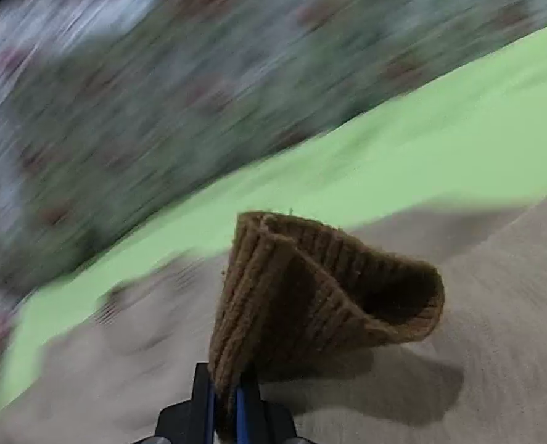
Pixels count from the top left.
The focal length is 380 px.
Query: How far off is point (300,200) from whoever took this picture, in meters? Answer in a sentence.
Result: The distance between the lens and point (300,200) is 0.357 meters.
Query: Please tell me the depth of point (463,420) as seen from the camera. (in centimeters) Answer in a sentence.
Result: Along the camera's viewing axis, point (463,420) is 15.0 centimeters out.
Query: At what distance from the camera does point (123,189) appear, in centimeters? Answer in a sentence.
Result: Relative to the camera, point (123,189) sits at a depth of 46.7 centimeters.
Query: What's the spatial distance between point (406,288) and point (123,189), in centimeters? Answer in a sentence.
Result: distance from point (406,288) to point (123,189) is roughly 41.9 centimeters
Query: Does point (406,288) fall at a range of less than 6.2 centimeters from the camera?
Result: No
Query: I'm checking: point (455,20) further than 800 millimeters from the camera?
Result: No
